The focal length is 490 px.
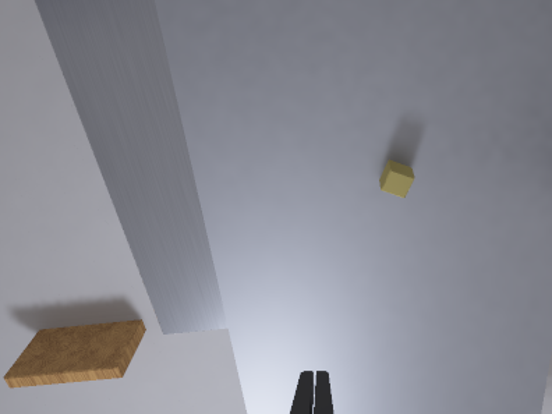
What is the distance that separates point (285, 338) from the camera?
0.522m

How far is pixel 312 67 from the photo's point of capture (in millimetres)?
375

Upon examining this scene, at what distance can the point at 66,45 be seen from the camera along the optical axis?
1.291 feet

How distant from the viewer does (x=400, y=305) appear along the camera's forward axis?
48.4 cm

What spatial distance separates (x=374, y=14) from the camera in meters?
0.348

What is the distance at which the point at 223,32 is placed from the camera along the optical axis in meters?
0.371

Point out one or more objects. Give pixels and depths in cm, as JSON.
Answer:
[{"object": "block", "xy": [396, 179], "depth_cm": 39.1}]

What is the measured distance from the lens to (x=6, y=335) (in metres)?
1.935

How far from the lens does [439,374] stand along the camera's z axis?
0.526 meters
